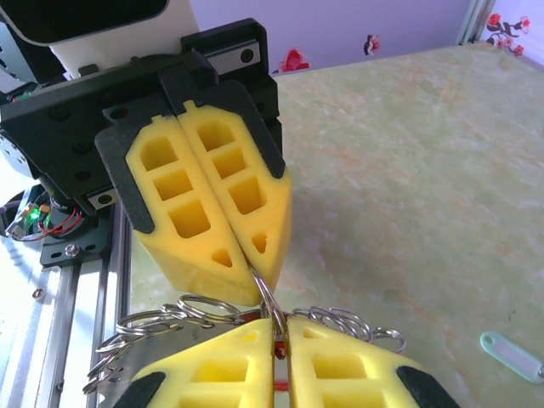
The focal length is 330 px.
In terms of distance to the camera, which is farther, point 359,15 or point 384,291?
point 359,15

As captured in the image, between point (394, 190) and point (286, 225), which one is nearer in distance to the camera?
point (286, 225)

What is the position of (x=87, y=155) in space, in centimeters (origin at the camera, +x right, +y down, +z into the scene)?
(-7.2, -1.9, 12.7)

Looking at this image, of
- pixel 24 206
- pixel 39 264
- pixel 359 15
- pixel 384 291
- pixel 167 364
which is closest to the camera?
pixel 167 364

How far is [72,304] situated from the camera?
31.8 cm

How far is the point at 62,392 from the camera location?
10.55 inches

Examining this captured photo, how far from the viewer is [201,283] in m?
0.103

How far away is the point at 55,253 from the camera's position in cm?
34.8

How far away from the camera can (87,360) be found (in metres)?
0.283

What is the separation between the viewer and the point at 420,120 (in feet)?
1.633

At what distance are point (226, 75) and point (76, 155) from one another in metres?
0.068

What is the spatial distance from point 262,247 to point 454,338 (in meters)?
0.260

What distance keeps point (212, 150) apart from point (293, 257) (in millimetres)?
251

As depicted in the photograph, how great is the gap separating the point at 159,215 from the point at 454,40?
87.7 centimetres

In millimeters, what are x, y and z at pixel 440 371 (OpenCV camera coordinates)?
(135, 135, 266)

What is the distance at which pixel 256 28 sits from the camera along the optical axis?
13.7 cm

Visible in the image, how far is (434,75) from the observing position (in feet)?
1.931
